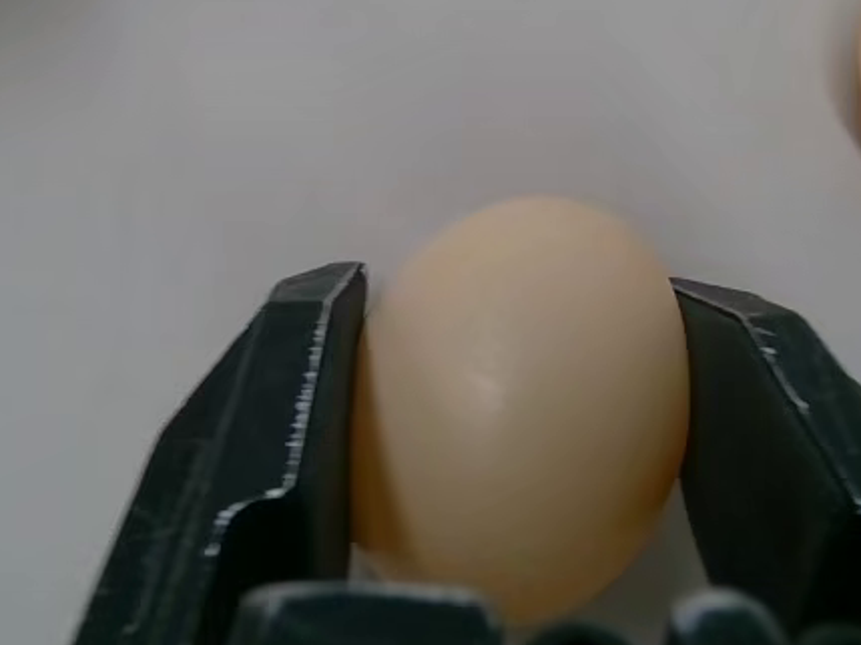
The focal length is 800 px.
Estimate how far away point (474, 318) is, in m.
0.079
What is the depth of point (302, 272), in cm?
10.5
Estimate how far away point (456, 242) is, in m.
0.089
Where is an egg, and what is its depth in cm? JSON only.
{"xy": [522, 414], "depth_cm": 7.4}
